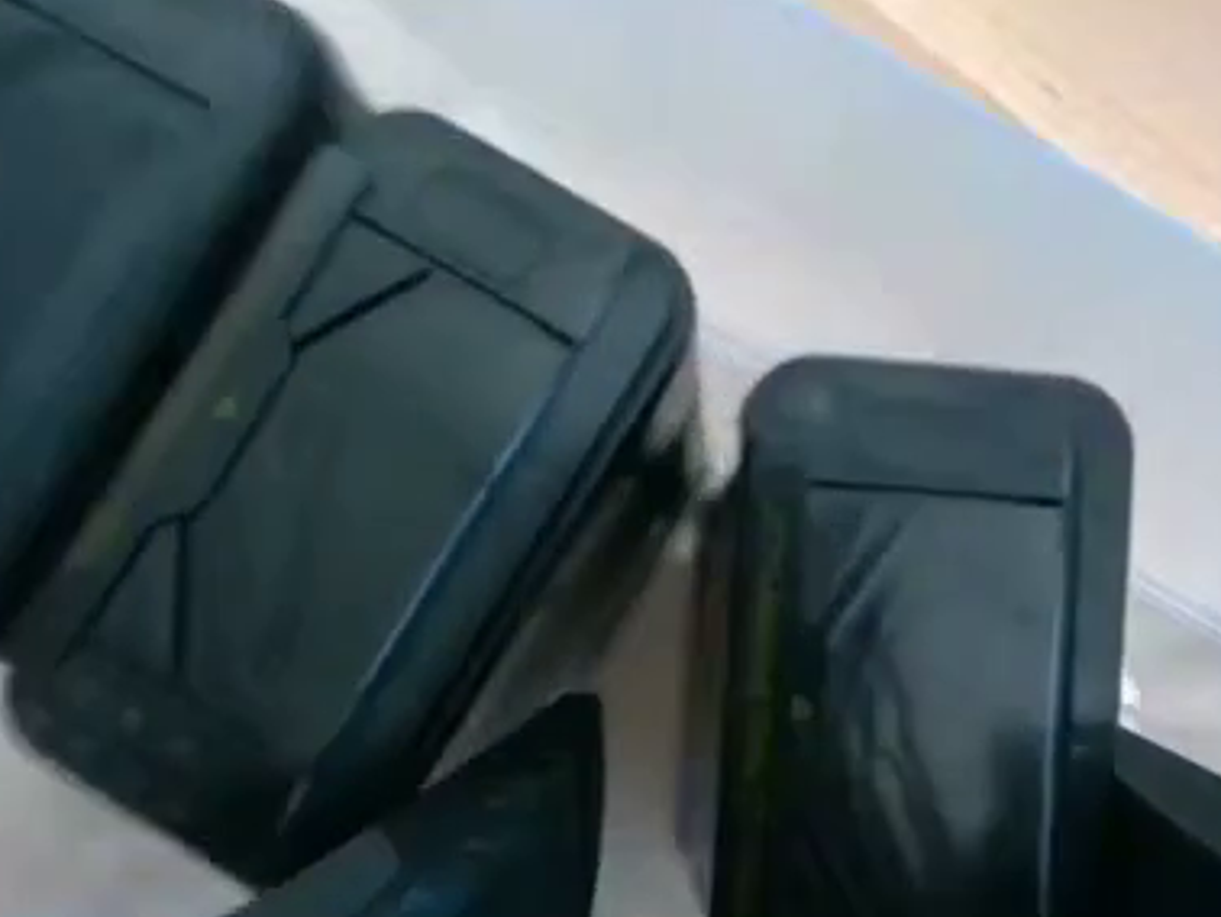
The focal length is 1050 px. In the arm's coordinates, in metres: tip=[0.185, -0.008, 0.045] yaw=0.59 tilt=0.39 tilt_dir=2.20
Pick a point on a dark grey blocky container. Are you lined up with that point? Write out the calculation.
Dark grey blocky container: at (915, 744)
Where the gripper would land: (825, 743)
Error right in the image ≈ 0.005 m
Error up in the image ≈ 0.004 m
Image right, in the arm's axes = (cos(yaw), sin(yaw)) = (cos(0.59), sin(0.59)) = (0.831, 0.556)
Image up, in the arm's axes = (-sin(yaw), cos(yaw)) = (-0.556, 0.831)
Move = error right × image right + error up × image up = 0.005 × (0.831, 0.556) + 0.004 × (-0.556, 0.831) = (0.002, 0.006) m
Goal = tip + move = (0.185, -0.008) + (0.002, 0.006) = (0.187, -0.002) m
Length of the move = √(0.002² + 0.006²) = 0.006 m
Lined up (within 0.02 m)? 0.006 < 0.02, so yes
